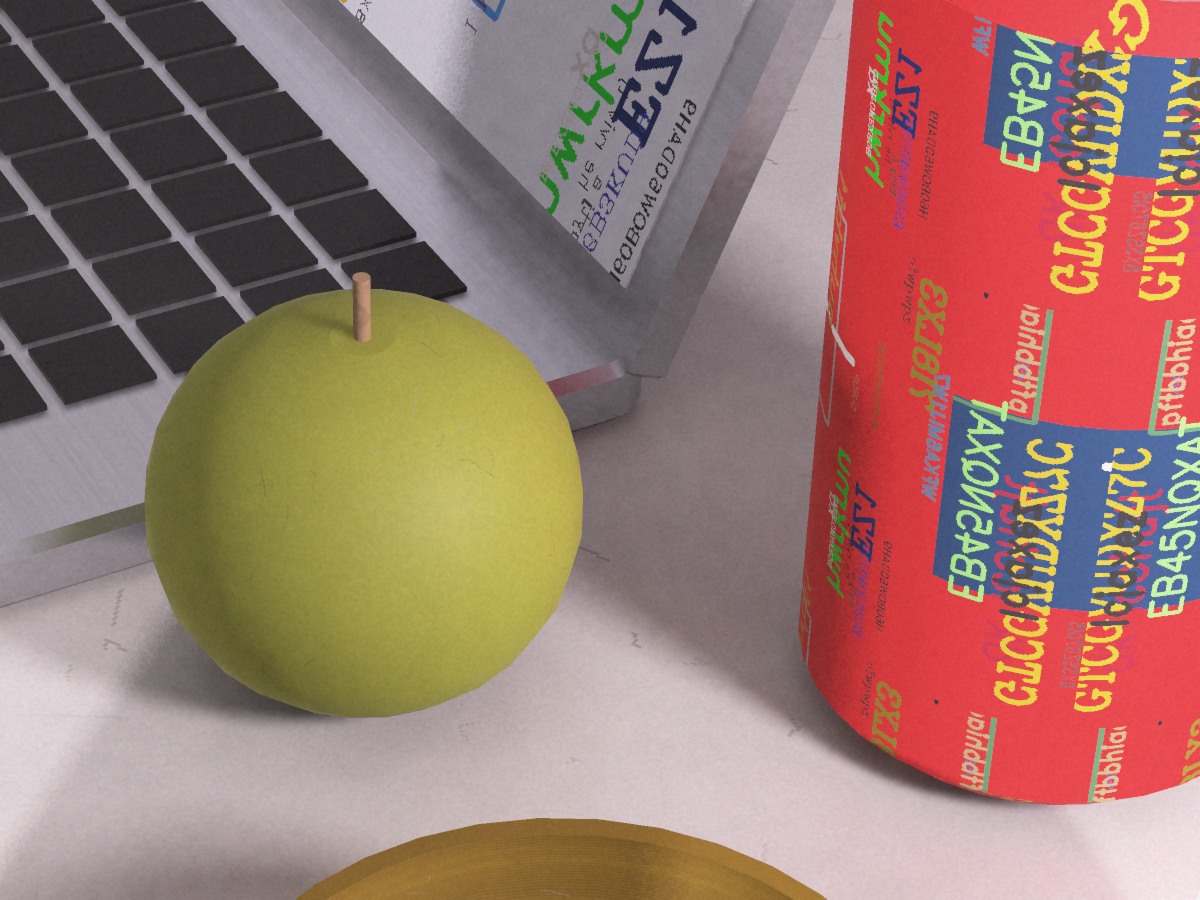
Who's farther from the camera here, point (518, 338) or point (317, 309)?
Point (518, 338).
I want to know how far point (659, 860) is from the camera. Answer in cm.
41.7 cm.
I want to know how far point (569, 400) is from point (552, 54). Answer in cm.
6.5 cm.
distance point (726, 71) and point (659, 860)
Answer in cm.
15.9 cm.
